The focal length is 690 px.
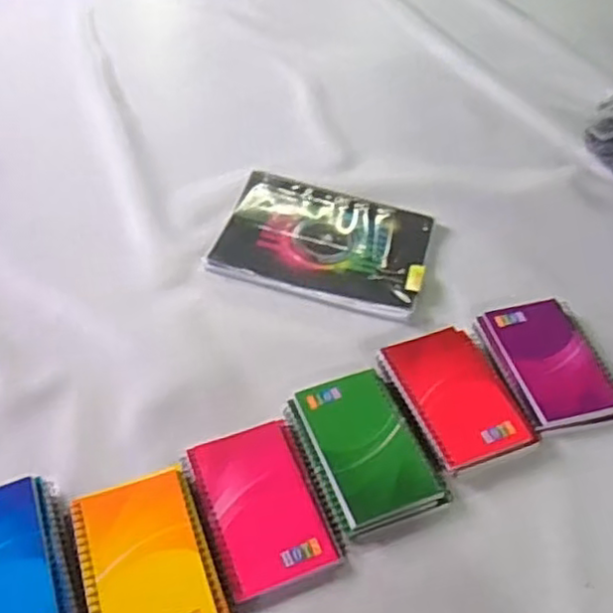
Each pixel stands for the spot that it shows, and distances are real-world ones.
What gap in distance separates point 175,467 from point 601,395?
14.71 inches

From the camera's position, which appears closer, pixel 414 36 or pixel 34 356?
pixel 34 356

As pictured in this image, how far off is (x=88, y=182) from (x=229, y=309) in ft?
0.816

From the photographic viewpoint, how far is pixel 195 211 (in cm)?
75.5

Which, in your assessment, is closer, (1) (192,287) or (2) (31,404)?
(2) (31,404)

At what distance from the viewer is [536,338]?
64.9cm

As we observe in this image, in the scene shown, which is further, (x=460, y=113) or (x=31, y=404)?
(x=460, y=113)

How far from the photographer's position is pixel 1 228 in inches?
28.44

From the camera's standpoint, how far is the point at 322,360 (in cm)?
64.8

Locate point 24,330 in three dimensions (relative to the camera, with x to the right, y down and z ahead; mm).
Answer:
(-264, 22, 644)

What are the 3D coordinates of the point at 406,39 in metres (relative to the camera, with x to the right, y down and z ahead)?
(0.145, -0.386, 0.994)

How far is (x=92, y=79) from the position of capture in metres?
0.894

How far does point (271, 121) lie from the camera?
0.870 m

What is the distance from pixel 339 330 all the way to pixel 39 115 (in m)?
0.473

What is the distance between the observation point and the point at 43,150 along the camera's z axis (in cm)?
80.4

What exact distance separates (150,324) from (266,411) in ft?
0.485

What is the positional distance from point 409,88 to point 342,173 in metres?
0.199

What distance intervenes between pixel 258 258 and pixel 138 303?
13.0cm

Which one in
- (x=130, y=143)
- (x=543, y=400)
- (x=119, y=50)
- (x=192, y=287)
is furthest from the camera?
(x=119, y=50)

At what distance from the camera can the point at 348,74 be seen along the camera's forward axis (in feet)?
3.122

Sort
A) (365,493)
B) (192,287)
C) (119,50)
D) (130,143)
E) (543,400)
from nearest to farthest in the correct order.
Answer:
(365,493)
(543,400)
(192,287)
(130,143)
(119,50)

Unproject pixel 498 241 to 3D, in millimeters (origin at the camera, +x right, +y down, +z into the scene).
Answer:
(209, -70, 749)

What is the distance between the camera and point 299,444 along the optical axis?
0.578 metres
